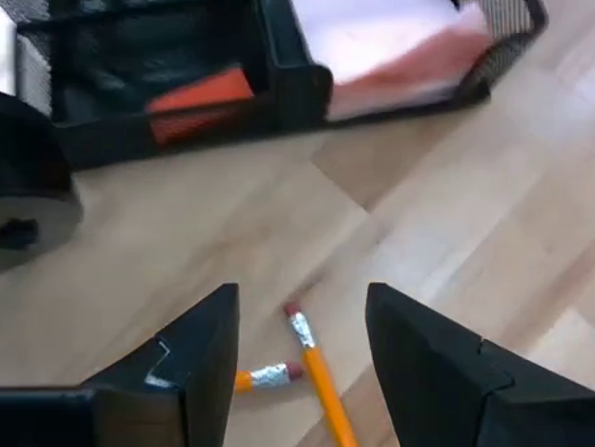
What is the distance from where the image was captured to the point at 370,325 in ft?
0.335

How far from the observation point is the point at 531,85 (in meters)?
0.219

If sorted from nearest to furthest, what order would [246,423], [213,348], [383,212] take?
[213,348], [246,423], [383,212]

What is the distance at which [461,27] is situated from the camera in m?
0.178

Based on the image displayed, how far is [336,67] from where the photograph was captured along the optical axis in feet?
0.592

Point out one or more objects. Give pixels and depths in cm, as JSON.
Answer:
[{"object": "pencils", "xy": [321, 385], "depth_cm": 17.0}]

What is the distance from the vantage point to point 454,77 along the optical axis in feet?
0.631

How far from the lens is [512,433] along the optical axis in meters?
0.055

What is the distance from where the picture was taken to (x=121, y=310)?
0.589 feet

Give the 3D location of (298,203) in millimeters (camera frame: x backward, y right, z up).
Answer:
(-195, 0, 9)

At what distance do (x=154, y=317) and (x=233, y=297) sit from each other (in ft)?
0.330

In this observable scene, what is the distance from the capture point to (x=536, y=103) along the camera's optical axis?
0.216 m

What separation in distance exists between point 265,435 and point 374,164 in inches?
5.03

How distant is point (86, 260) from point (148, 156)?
2.15 inches

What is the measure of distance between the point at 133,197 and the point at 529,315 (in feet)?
0.599

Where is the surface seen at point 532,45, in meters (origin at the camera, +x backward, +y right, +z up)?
(-0.225, 0.120, 0.091)

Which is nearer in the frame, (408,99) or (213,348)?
(213,348)

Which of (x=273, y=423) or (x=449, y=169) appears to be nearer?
(x=273, y=423)
